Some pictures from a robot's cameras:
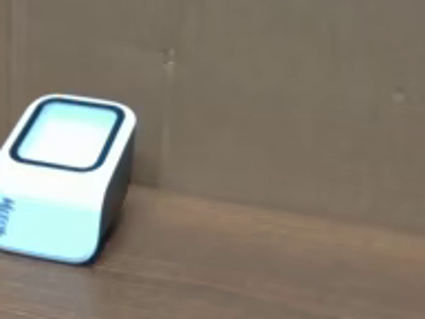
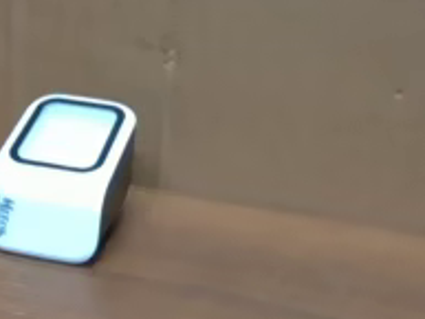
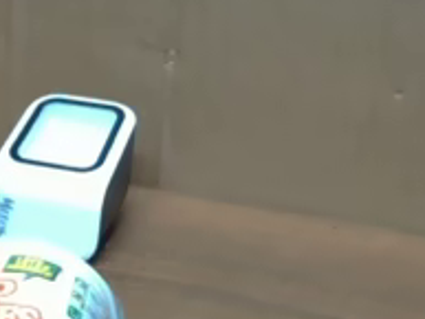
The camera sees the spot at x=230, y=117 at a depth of 635 mm.
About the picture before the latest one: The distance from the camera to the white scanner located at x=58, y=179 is 505 mm.
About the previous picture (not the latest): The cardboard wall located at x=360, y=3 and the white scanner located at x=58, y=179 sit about 276 mm from each other.
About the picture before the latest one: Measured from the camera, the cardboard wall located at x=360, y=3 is 585 mm away.
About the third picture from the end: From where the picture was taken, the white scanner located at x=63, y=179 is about 505 mm away.
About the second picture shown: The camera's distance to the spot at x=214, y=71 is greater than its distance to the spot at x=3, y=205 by 118 mm.
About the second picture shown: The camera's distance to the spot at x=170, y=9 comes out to 615 mm.
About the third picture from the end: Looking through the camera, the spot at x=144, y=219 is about 601 mm away.
